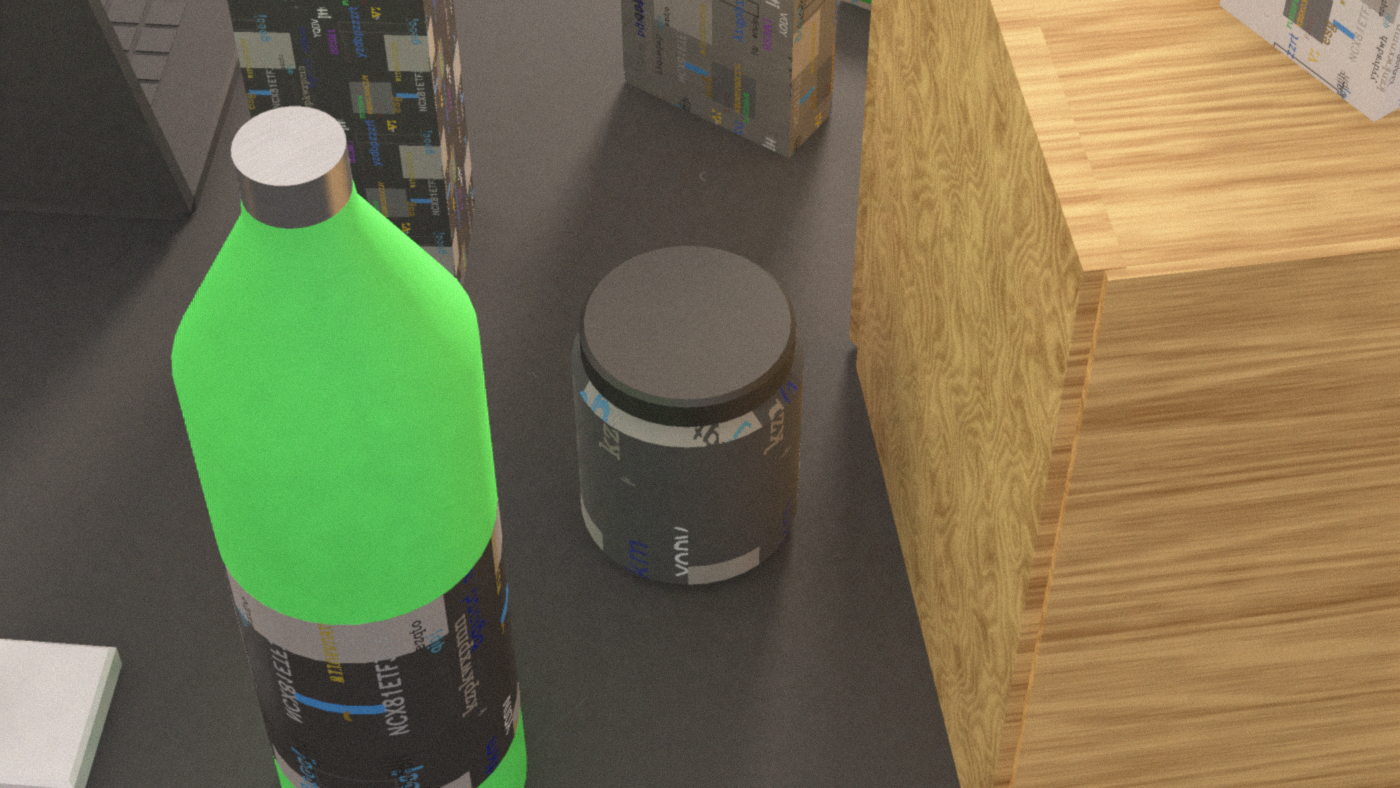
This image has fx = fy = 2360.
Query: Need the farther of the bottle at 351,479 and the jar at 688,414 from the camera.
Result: the jar
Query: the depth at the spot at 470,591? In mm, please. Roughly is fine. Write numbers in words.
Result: seven hundred twenty-nine millimetres
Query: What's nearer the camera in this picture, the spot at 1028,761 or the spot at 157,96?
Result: the spot at 1028,761
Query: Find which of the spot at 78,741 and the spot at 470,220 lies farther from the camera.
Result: the spot at 470,220
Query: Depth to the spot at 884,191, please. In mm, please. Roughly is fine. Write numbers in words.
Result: eight hundred sixty-nine millimetres
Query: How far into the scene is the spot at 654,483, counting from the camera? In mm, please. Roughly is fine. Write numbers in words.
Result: eight hundred fifty-seven millimetres
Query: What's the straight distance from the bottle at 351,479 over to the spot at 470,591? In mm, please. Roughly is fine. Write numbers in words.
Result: eighty-four millimetres
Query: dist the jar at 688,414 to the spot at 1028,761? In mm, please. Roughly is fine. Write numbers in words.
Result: one hundred sixty-nine millimetres
